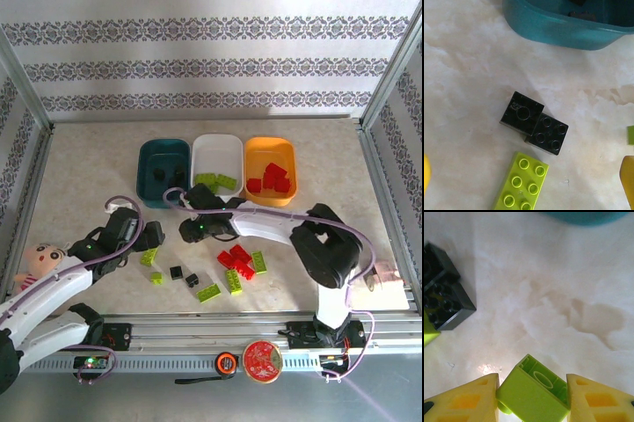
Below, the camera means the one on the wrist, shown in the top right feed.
Along the gripper's pointing direction, would the lime brick at <522, 181> lie beyond a 2.9 centimeters advance? True or false?
true
how far forward along the approach axis is the teal tray at <565, 28> relative to the finger tips
11.7 centimeters
Is the teal tray at <565, 28> on the left or right of the gripper as seen in the photo?
right
From the wrist camera's point of view, how high or low is the teal tray at <565, 28> relative to the gripper's aim?
5.0 centimeters up
